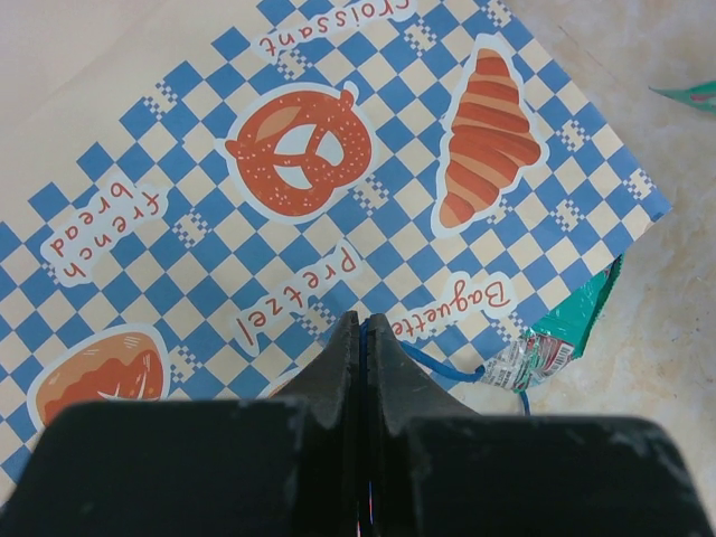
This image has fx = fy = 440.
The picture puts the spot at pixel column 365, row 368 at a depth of 104 mm.
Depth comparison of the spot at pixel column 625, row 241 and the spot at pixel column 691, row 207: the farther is the spot at pixel column 691, row 207.
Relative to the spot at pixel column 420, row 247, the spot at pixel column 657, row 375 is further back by 153 mm.
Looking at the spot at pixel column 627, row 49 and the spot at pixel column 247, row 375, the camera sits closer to the spot at pixel column 247, row 375.
